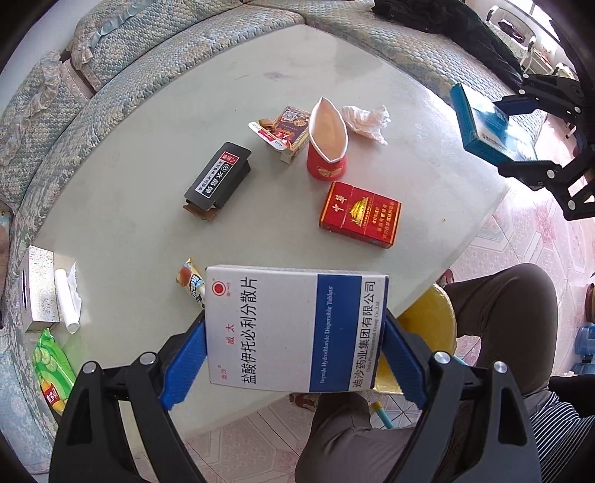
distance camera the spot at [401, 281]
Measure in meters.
0.251
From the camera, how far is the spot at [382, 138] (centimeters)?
28.0
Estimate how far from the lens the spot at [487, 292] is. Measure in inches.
14.8
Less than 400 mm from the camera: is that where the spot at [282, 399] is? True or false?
False.
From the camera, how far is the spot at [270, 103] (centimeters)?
33.0
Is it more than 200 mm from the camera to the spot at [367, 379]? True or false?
False.
